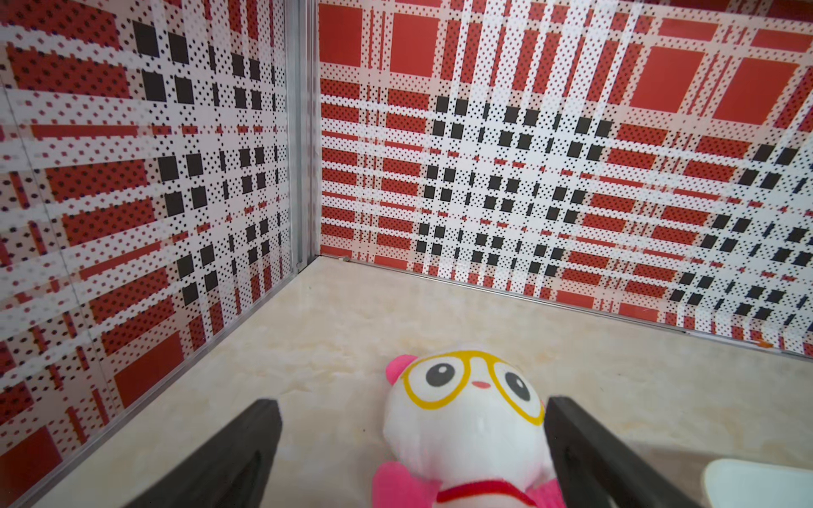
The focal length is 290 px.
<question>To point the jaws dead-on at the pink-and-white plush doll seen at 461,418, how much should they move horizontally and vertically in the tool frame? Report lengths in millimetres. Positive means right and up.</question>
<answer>32, -79</answer>
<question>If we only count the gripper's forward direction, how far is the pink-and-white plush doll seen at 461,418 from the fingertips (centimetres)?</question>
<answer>5.2</answer>
